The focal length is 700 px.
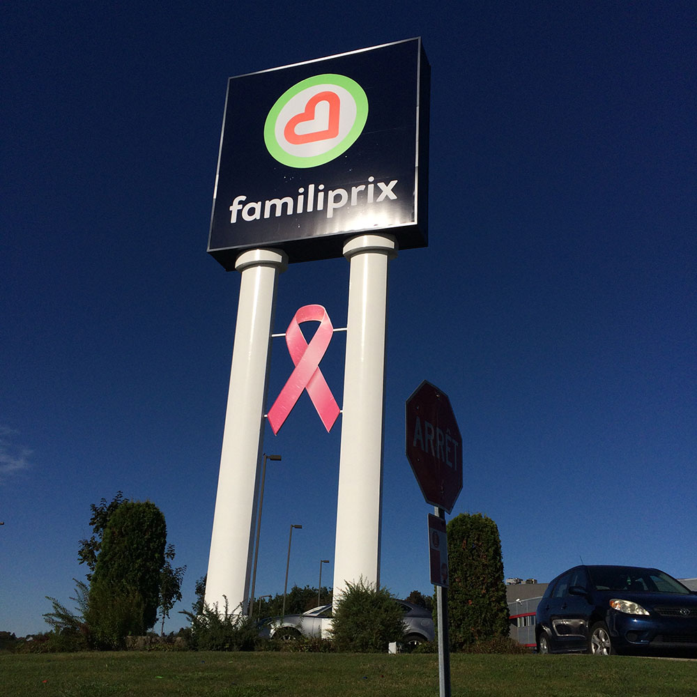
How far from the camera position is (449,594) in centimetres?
1575

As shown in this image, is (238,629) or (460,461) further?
(238,629)

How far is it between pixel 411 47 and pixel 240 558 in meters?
12.8

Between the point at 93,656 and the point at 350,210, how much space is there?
10.4m

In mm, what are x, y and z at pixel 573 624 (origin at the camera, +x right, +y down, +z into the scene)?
(3389, 4156, 10523)

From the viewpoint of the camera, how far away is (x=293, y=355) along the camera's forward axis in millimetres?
16094

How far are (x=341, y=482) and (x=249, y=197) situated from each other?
7.56 meters

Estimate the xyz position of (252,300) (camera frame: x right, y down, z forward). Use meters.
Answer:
(-2.27, -1.13, 16.55)

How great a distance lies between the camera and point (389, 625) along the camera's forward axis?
11875 millimetres

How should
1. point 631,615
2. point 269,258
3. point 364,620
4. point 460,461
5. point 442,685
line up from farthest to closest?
1. point 269,258
2. point 364,620
3. point 631,615
4. point 460,461
5. point 442,685

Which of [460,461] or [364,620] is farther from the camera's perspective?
[364,620]

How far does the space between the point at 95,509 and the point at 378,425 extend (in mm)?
25167

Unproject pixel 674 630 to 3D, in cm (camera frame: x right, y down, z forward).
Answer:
(437, 378, 936)

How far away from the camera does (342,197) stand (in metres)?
16.2

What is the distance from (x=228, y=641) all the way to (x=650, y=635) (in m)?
6.64

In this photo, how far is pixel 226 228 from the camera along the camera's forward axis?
1719 cm

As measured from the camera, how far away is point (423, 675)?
7996 millimetres

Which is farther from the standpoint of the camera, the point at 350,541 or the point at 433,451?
the point at 350,541

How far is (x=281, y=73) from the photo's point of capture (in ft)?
61.7

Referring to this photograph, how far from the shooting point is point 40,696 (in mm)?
6727

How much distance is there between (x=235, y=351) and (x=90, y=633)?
6598 mm

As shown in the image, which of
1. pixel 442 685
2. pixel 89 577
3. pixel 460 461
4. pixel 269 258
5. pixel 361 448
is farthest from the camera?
pixel 89 577

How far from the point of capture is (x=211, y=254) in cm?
1723
